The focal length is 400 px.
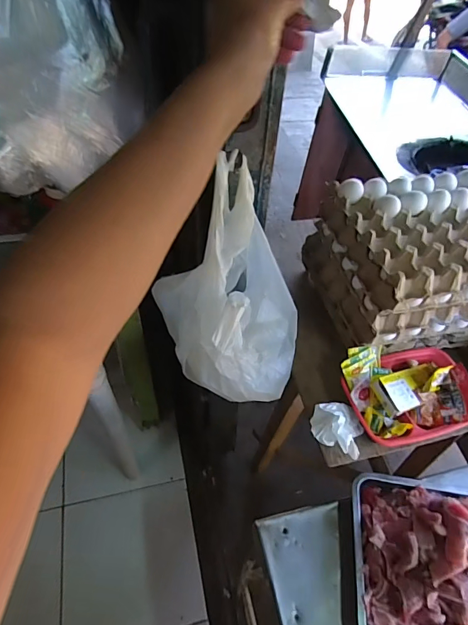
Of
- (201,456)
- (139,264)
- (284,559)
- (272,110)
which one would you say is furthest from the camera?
(201,456)

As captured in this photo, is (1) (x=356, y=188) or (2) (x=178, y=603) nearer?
(1) (x=356, y=188)

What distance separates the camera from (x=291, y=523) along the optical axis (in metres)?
0.687

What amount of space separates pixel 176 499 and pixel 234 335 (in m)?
0.933

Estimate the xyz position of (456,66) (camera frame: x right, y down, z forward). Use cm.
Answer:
(96.7, -106.9, 174.0)

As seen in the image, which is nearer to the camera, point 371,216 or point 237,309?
point 237,309

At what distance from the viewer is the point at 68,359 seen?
23.0cm

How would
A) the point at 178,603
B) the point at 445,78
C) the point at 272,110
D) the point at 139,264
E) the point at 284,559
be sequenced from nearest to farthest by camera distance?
the point at 139,264 < the point at 272,110 < the point at 284,559 < the point at 178,603 < the point at 445,78

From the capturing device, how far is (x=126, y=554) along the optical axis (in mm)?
1215

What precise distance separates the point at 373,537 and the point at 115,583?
0.888 meters

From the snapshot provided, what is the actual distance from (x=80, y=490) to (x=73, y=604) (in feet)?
0.978

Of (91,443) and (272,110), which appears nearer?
(272,110)

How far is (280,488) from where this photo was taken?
141.3 centimetres

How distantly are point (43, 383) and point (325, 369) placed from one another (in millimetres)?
578

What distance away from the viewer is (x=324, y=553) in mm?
657

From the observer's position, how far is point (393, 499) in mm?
691

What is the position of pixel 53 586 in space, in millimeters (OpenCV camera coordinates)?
(-502, 760, 1108)

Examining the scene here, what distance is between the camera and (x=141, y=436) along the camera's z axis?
139.1 cm

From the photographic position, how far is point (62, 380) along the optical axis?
0.743 ft

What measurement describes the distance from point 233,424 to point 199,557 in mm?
404

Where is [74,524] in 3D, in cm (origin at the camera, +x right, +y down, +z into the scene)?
(-48.7, 64.9, 122.2)

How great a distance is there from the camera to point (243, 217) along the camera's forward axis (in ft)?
1.908

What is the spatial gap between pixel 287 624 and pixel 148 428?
0.897 meters
